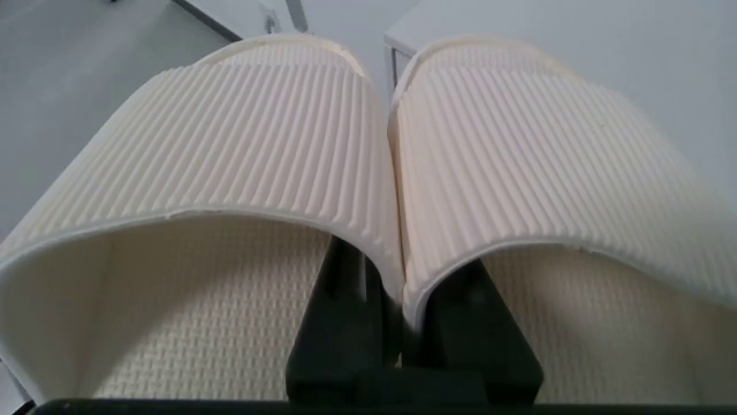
So how far is point (639, 22) from point (719, 90)?
a) 9.8 cm
b) 25.8 cm
c) 15.9 cm
d) 42.0 cm
a) 9.8 cm
So how far is point (593, 24) from point (689, 57)?
a) 2.2 cm
b) 16.6 cm
c) 8.5 cm
d) 4.3 cm
c) 8.5 cm
So how far is point (570, 38) from point (411, 34)?
a) 25.0 cm
b) 15.2 cm
c) 9.2 cm
d) 41.1 cm
b) 15.2 cm
What is the depth value of point (570, 38)?
a) 54.5 cm
b) 83.2 cm
c) 127.2 cm
d) 35.6 cm
d) 35.6 cm
